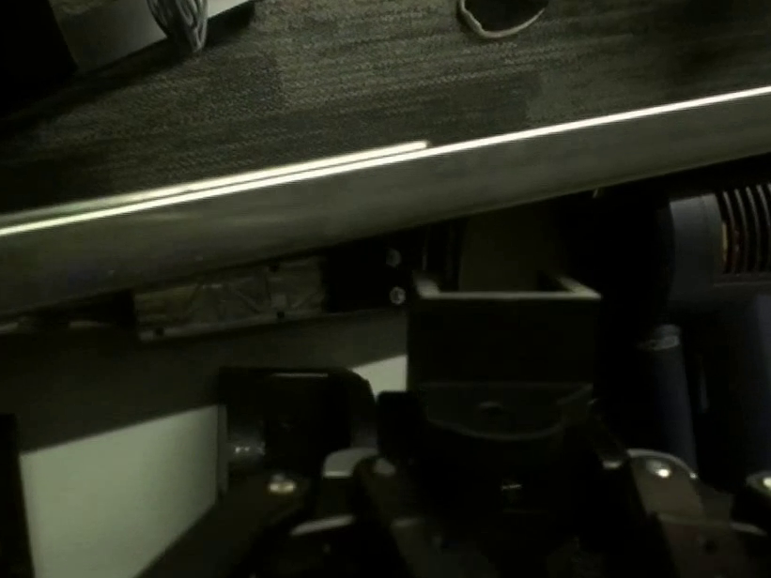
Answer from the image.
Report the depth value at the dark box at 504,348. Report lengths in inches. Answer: ~6.0 inches
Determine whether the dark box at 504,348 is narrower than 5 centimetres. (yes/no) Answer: yes
